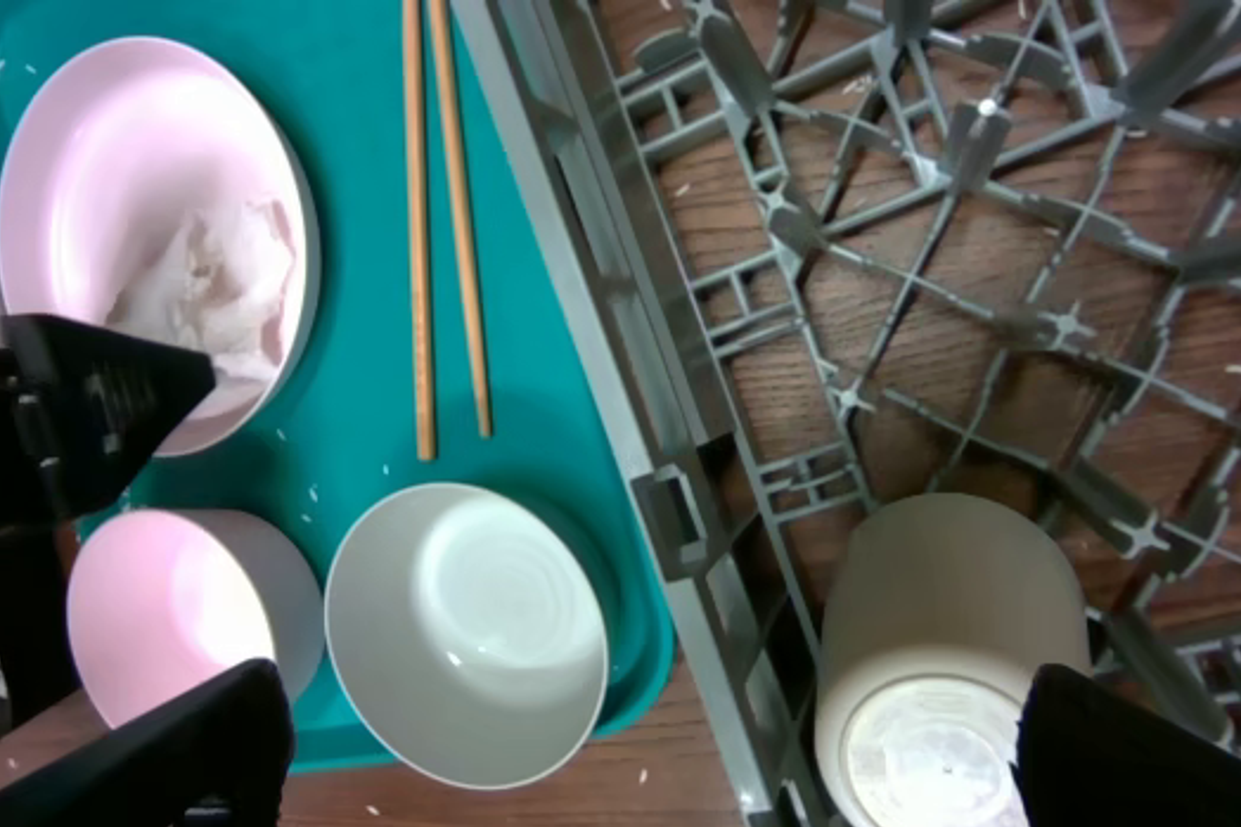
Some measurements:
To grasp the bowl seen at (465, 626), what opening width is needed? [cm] Something like 10.5 cm.
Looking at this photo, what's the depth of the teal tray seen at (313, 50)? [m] Estimated at 0.331 m.
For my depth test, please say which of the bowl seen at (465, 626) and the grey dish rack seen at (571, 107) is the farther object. Looks like the bowl.
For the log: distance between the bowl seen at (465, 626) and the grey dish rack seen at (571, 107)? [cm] Somewhere around 21.7 cm.
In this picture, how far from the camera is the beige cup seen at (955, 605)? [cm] It's 17.4 cm away.
